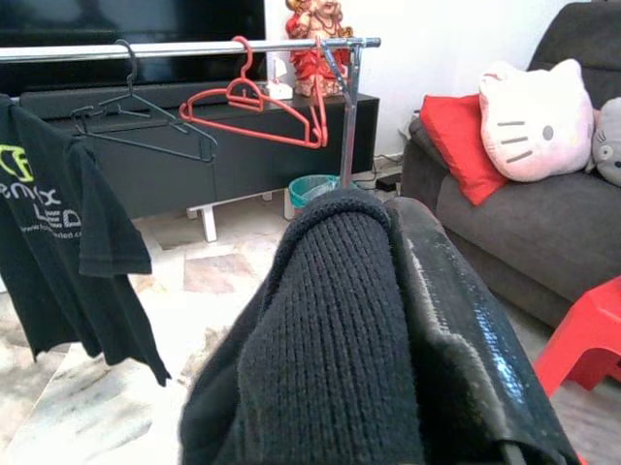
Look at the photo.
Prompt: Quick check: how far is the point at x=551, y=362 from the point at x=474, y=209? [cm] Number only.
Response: 54.1

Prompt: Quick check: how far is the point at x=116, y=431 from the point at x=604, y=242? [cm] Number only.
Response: 124.1

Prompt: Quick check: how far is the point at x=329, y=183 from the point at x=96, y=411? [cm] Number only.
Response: 106.4

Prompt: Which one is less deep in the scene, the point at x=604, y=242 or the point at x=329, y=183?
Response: point at x=604, y=242

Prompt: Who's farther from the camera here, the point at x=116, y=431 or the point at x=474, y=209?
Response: point at x=474, y=209

